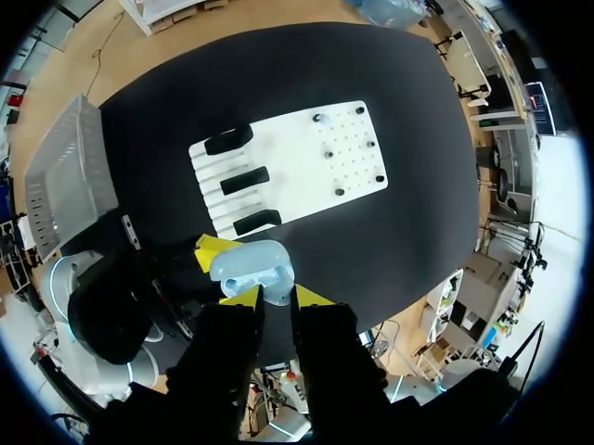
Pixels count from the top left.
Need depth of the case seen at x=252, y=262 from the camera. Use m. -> about 0.112 meters
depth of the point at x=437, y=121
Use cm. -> about 30.7 centimeters
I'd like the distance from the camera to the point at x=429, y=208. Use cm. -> about 34.2 centimeters
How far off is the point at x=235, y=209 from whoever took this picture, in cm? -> about 28.3 centimeters
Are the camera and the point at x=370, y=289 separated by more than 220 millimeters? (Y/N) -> Y
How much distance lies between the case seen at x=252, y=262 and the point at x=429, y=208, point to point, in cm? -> about 40.5 centimeters
